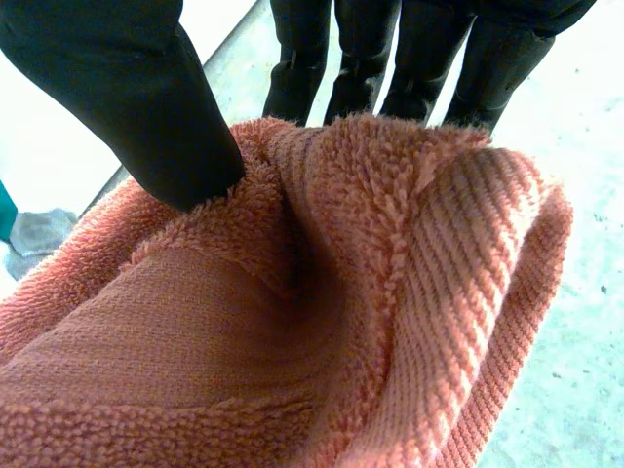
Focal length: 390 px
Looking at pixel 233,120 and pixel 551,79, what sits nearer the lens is pixel 551,79.
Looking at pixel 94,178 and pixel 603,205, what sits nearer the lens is pixel 603,205.
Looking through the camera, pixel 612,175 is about 620 mm away.
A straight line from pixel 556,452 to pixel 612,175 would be 442 mm long.
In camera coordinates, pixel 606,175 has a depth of 622 mm.
